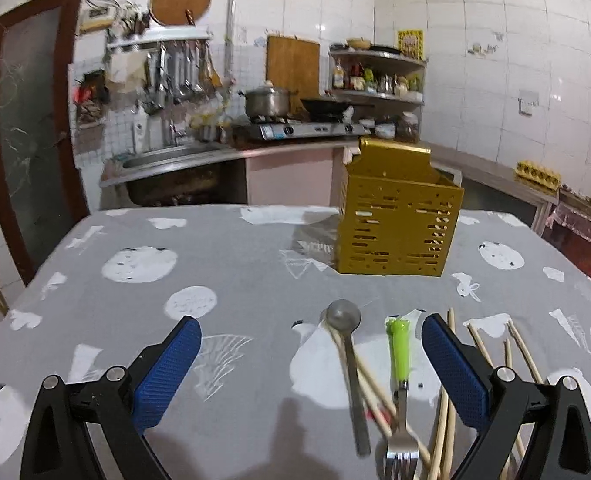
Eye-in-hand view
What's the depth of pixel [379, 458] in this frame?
14.0 cm
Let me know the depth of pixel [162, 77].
95.7 cm
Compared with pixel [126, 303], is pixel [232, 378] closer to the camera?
Yep
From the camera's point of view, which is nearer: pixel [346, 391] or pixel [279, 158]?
Pixel [346, 391]
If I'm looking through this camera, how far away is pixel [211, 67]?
124.2 cm
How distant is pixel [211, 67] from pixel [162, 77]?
39.2 cm
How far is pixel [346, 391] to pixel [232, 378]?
9.7 cm
